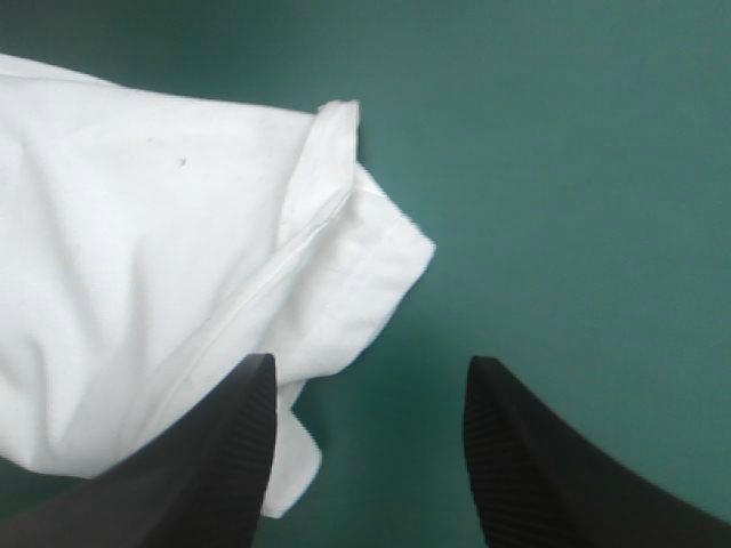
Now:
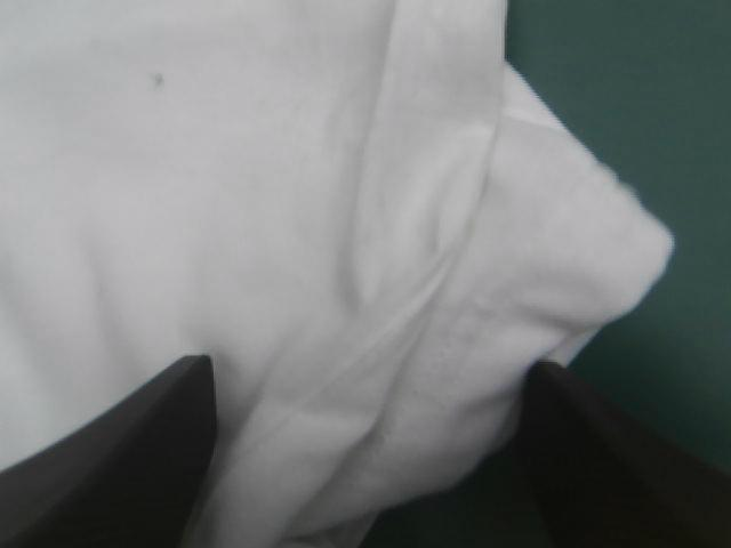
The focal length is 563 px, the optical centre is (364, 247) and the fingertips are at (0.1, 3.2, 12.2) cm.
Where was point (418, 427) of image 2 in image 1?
[324, 331]
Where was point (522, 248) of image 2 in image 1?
[374, 246]
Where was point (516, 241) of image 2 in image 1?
[371, 244]
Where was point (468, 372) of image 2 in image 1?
[352, 307]
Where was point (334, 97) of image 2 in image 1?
[273, 171]
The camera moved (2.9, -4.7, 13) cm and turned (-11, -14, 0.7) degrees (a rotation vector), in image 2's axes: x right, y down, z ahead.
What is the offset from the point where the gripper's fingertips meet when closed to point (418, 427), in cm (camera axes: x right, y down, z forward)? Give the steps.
Same point in image 1: (324, 331)
Lens distortion: small
Without the rotation = (324, 331) rotated by (11, 14, -0.7) degrees = (463, 222)
Shift in y = 222 - 427 = -205 px
Pixels from centre = 222 - 247 = -25 px
Depth = (focal length * move down - pixels from centre * move ahead) / shift = (563 * (-4.7) - (-25) * 13) / (-205) = (-2646.1 - (-325)) / (-205) = -2321.1 / (-205) = 11.3 cm
Right of the camera = (x - centre x) * depth / focal length = (418 - 364) * 11.3 / 563 = 1.1 cm
Down from the camera = (y - centre y) * depth / focal length = (427 - 247) * 11.3 / 563 = 3.6 cm
From the fingertips = (right, down, depth) - fingertips = (1.1, 3.6, 11.3) - (0.1, 3.2, 12.2) = (1.0, 0.4, -0.9) cm
Between the fingers? yes
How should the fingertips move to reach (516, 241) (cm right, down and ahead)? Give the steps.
Same point in image 1: (371, 244)
Lens distortion: small
Without the rotation = (371, 244) rotated by (11, 14, -0.7) degrees = (513, 131)
Shift in y = 131 - 241 = -110 px
Pixels from centre = 131 - 247 = -116 px
Depth = (focal length * move down - pixels from centre * move ahead) / shift = (563 * (-4.7) - (-116) * 13) / (-110) = (-2646.1 - (-1508)) / (-110) = -1138.1 / (-110) = 10.3 cm
Right of the camera = (x - centre x) * depth / focal length = (516 - 364) * 10.3 / 563 = 2.8 cm
Down from the camera = (y - centre y) * depth / focal length = (241 - 247) * 10.3 / 563 = -0.1 cm
From the fingertips = (right, down, depth) - fingertips = (2.8, -0.1, 10.3) - (0.1, 3.2, 12.2) = (2.7, -3.3, -1.9) cm
Between the fingers? no
